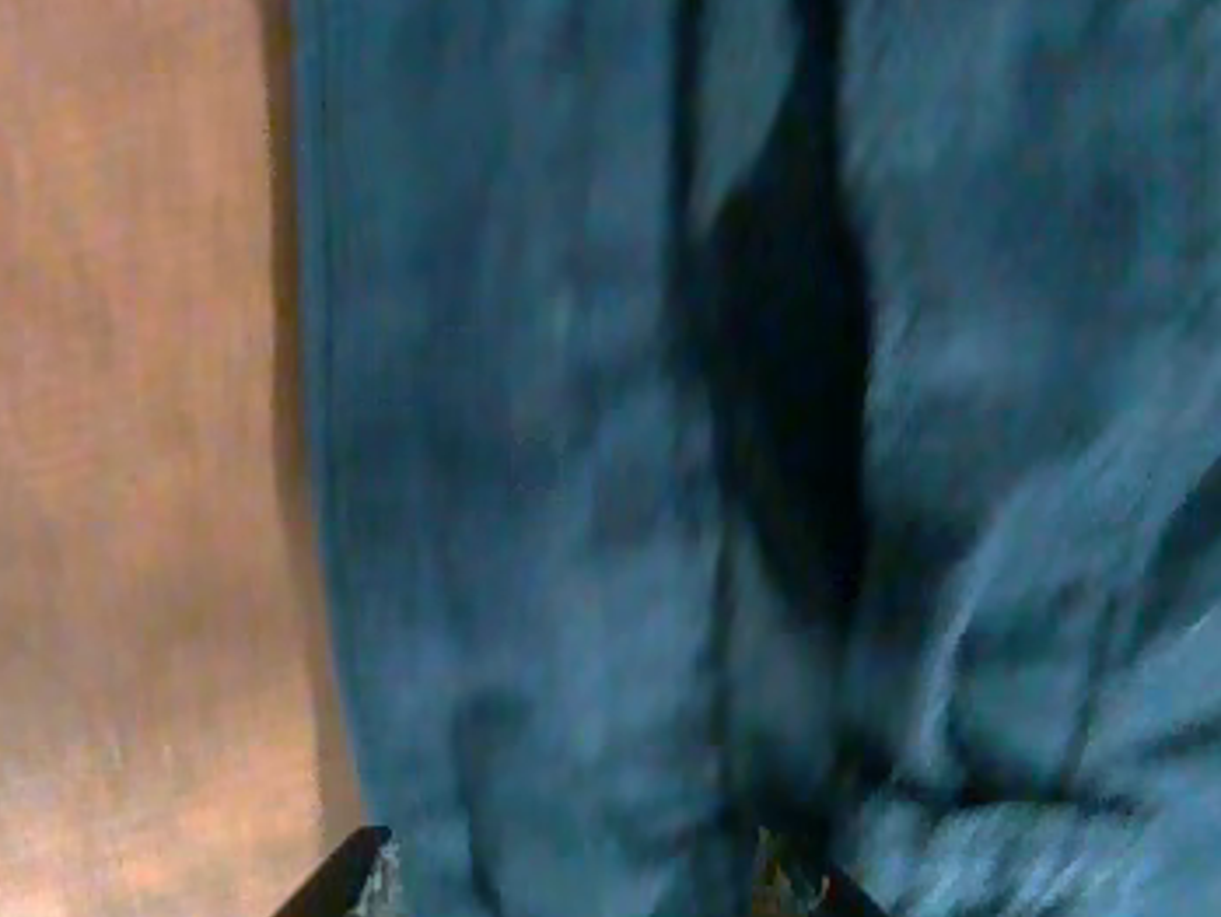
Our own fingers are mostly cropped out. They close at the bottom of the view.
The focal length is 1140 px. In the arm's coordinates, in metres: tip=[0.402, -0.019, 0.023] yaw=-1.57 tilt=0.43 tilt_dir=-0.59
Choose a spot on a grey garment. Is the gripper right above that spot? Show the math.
Grey garment: pixel (1187, 141)
Where the gripper would land: (516, 768)
Offset right in the image ≈ 0.073 m
Offset up in the image ≈ 0.069 m
Image right, in the arm's axes = (cos(yaw), sin(yaw)) = (cos(-1.57), sin(-1.57)) = (0.001, -1.000)
Image up, in the arm's axes = (-sin(yaw), cos(yaw)) = (1.000, 0.001)
Move = offset right · image right + offset up · image up = 0.073 · (0.001, -1.000) + 0.069 · (1.000, 0.001) = (0.069, -0.073) m
Goal = tip + move = (0.402, -0.019) + (0.069, -0.073) = (0.471, -0.092) m
Length of the move = √(0.069² + (-0.073)²) = 0.100 m
Lined up (within 0.02 m)? 0.100 ≥ 0.02, so no
